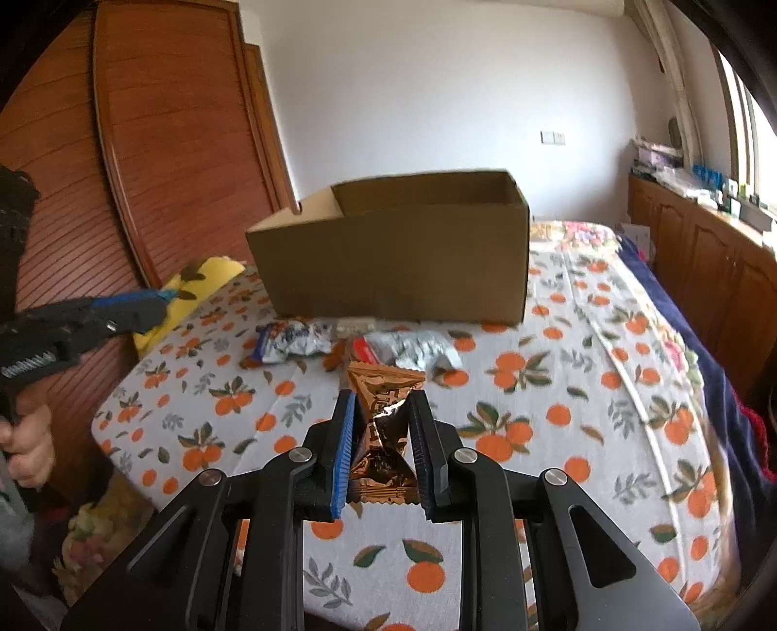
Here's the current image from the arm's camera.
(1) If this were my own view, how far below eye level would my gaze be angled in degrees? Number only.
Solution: 33
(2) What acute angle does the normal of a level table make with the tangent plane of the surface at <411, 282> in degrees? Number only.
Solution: 2
